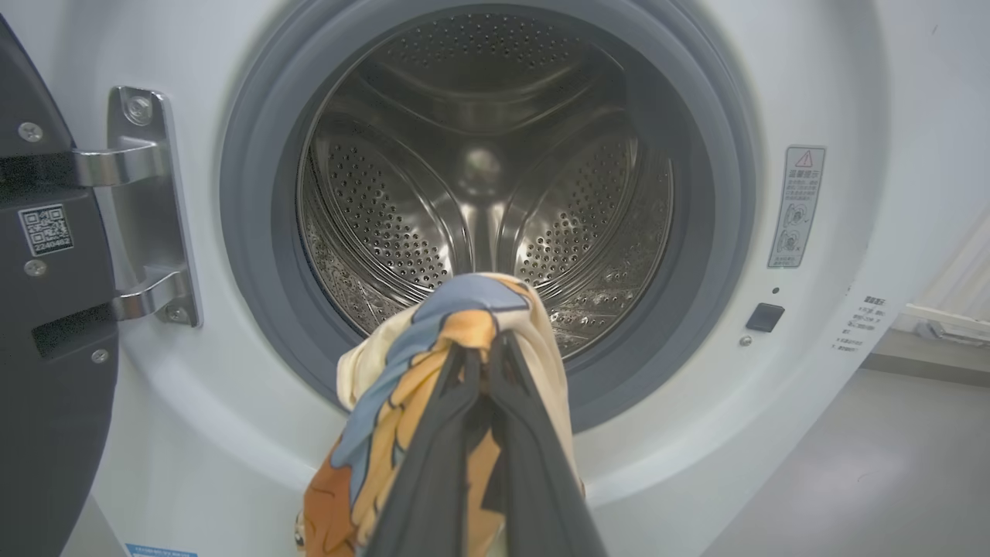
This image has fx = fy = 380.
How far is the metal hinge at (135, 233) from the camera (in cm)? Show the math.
Actual span ≈ 11.5 cm
Edge pixels: (114, 88), (148, 314)
Span in the image = √((148 - 114)² + (314 - 88)²) = 229 px
Distance = focal length × actual span / span in the image = 380 × 11.5 / 229 = 19.1 cm
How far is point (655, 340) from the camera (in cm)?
29.8
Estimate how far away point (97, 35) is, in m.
0.16
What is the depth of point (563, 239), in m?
0.61
